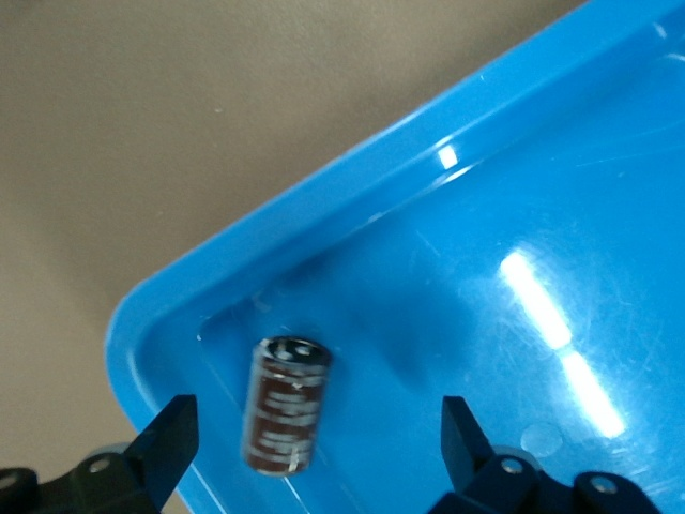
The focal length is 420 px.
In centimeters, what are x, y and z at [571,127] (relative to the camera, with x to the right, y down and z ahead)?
(8.1, -4.8, 14.8)

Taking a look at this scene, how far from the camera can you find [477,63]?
0.490ft

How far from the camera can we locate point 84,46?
0.545 ft

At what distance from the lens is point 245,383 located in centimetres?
18.0

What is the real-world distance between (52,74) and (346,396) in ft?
0.594

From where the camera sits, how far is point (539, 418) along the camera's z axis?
6.60 inches

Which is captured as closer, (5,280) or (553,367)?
(553,367)

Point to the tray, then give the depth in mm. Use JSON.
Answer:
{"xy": [353, 182], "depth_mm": 131}

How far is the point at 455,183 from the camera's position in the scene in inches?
6.14

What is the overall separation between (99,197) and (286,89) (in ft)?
0.306

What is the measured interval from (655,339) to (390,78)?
14.1 centimetres

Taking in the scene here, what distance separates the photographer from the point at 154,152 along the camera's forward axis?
170mm

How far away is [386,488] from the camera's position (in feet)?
0.596

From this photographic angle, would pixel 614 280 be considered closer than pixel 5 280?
Yes

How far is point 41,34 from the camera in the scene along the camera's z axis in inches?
6.59

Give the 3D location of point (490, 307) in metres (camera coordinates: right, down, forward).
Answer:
(0.057, 0.018, 0.162)

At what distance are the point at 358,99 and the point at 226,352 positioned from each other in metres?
0.118

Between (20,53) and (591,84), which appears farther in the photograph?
(20,53)
